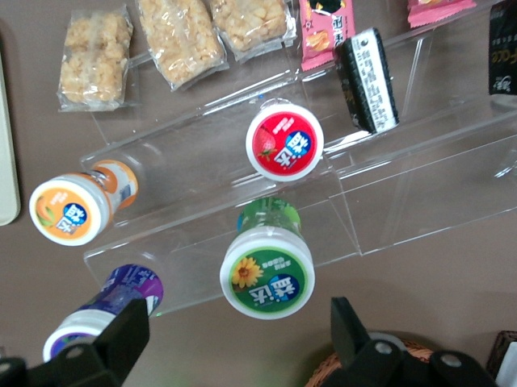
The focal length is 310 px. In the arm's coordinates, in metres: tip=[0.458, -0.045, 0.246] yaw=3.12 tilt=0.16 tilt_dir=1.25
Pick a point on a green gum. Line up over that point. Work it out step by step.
Green gum: at (268, 272)
Going straight down, the gripper lands at: (247, 275)
Offset right in the picture ~ 0.012 m
Offset up in the picture ~ 0.002 m
Picture right, in the arm's axes = (cos(yaw), sin(yaw)) = (cos(3.12), sin(3.12)) = (-1.000, 0.022)
Picture up, in the arm's axes = (-sin(yaw), cos(yaw)) = (-0.022, -1.000)
Move = offset right * picture right + offset up * picture up = 0.012 * (-1.000, 0.022) + 0.002 * (-0.022, -1.000) = (-0.012, -0.002) m
Goal = tip + move = (0.458, -0.045) + (-0.012, -0.002) = (0.446, -0.047) m
Length of the move = sqrt((-0.012)**2 + (-0.002)**2) = 0.012 m
Already lined up (within 0.02 m)? 0.012 < 0.02, so yes
